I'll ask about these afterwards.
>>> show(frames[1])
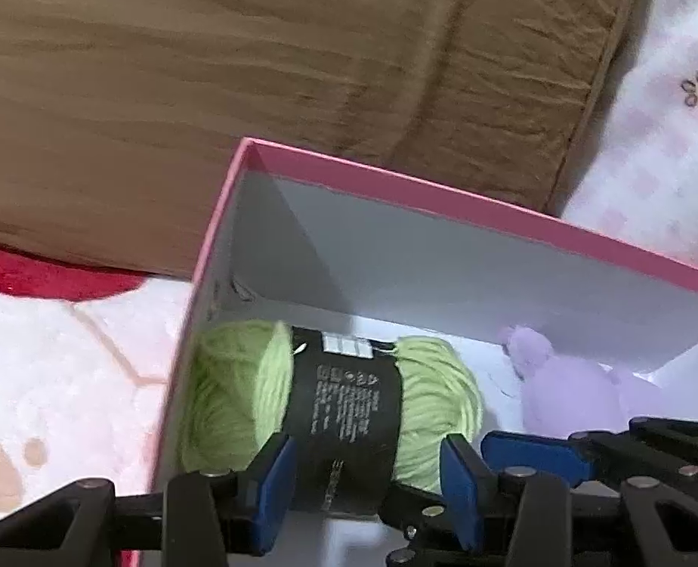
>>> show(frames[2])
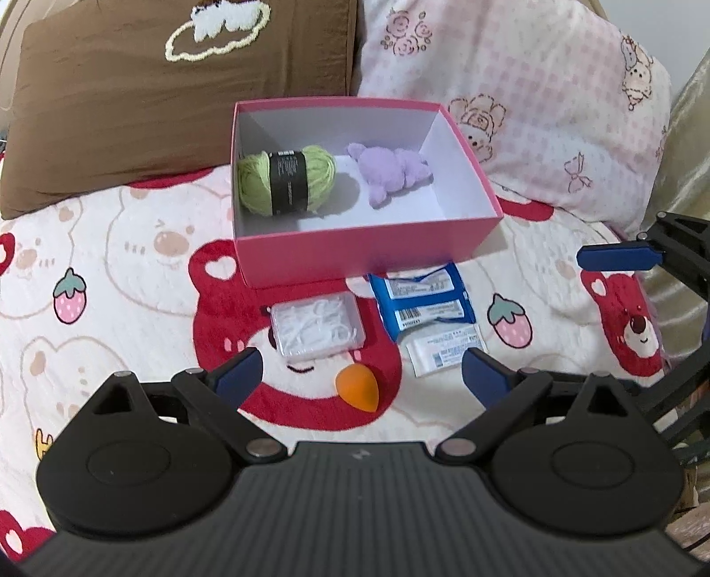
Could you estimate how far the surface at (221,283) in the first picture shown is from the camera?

Approx. 9.4 inches

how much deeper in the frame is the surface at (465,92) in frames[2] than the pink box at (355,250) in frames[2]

Approx. 3.3 inches

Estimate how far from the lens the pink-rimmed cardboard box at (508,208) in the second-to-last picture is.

Approx. 8.7 inches

